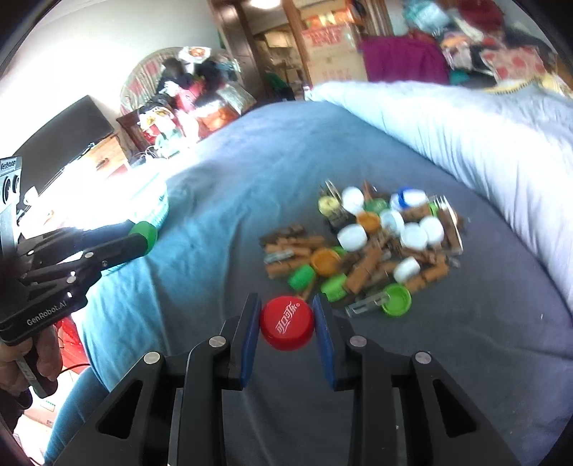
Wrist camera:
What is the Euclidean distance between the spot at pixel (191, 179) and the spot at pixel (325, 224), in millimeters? Roughly 447 mm.
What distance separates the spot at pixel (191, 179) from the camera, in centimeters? I'd estimate 56.8 cm.
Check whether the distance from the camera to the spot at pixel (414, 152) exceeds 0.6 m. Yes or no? No
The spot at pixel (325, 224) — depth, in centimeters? I'd estimate 30.0 cm.
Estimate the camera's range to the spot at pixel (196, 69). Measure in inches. Approximately 54.1 in.
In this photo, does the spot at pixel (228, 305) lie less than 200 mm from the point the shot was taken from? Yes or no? No
